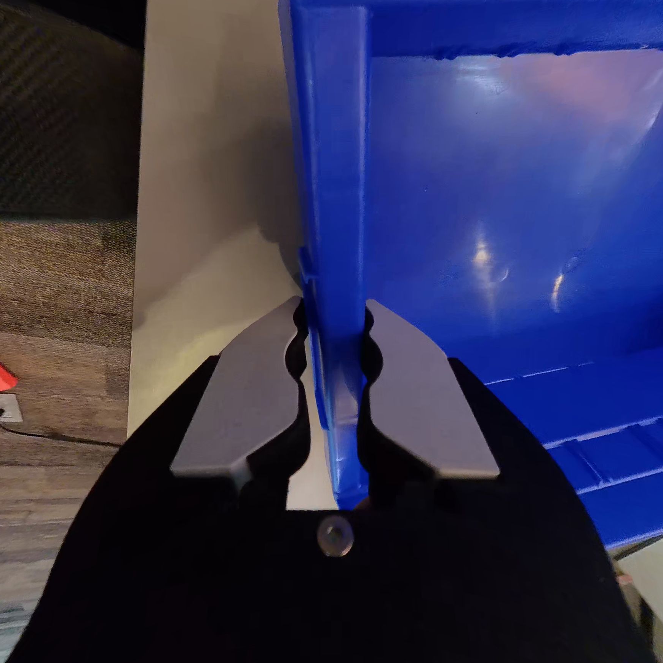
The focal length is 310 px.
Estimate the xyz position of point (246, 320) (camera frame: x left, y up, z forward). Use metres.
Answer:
(0.043, 0.006, 0.154)

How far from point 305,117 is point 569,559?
0.10 metres

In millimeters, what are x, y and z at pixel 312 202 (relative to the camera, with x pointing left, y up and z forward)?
(5, 34, 80)

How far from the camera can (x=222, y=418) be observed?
0.07 metres

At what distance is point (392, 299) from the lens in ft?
0.52

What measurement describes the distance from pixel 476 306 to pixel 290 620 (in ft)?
0.55

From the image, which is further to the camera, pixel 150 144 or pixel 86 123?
pixel 86 123

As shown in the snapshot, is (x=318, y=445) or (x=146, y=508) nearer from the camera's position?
(x=146, y=508)

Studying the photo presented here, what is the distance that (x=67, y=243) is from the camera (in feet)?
2.81

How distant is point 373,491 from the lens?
0.443 ft

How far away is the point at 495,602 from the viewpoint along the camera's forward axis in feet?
0.15

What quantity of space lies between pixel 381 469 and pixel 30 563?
280.2cm

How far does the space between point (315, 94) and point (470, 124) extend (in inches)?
3.25

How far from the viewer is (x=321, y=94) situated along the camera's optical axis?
65mm

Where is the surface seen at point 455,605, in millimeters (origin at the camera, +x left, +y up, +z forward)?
(-17, -38, 44)

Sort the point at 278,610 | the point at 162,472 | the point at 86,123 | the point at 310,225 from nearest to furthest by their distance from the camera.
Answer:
1. the point at 278,610
2. the point at 162,472
3. the point at 310,225
4. the point at 86,123

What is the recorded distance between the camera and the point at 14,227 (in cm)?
81.0

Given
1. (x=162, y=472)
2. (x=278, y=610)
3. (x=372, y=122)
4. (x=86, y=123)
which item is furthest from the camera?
(x=86, y=123)

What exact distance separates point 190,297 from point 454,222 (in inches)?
4.99

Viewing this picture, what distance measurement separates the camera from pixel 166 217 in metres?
0.12

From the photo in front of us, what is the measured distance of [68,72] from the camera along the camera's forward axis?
0.400 ft

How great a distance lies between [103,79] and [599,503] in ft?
1.05

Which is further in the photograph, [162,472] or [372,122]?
[372,122]
